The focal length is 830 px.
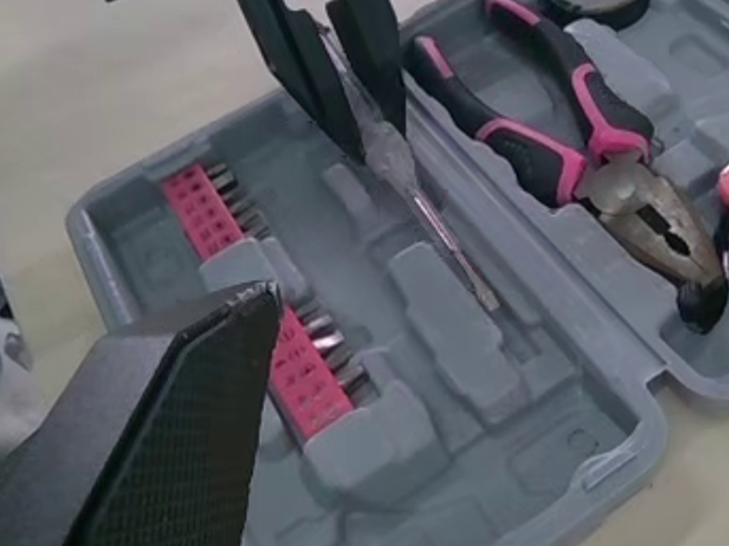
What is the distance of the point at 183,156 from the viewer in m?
0.32

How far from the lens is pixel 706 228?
25.3 centimetres

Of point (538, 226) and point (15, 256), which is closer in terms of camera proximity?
point (538, 226)

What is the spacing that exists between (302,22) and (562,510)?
16.5 cm

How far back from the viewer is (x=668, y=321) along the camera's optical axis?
0.23 meters

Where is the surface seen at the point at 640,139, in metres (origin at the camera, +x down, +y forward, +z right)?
(-0.045, 0.270, 0.092)

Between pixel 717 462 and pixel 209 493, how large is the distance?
0.18 meters

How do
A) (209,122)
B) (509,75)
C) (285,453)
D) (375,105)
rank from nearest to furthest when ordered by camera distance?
(285,453) < (375,105) < (509,75) < (209,122)

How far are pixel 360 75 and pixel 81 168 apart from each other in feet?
0.46

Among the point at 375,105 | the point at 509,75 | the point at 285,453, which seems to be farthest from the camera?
the point at 509,75

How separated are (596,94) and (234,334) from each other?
227 millimetres

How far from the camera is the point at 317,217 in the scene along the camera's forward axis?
0.978 feet

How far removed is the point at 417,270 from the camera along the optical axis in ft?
0.88

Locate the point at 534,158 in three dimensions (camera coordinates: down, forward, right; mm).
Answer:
(-39, 280, 58)

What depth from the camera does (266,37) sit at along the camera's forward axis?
10.50 inches

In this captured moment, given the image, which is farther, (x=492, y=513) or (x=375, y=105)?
(x=375, y=105)

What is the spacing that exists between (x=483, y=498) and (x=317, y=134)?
0.16m

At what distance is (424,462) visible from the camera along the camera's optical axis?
0.23m

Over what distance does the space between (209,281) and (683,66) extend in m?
0.18

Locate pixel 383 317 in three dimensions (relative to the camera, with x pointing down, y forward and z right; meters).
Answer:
(0.014, 0.266, 0.007)

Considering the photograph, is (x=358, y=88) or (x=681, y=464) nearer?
(x=681, y=464)

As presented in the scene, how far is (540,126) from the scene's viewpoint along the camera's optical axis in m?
0.29

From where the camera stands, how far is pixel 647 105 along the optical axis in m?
0.28
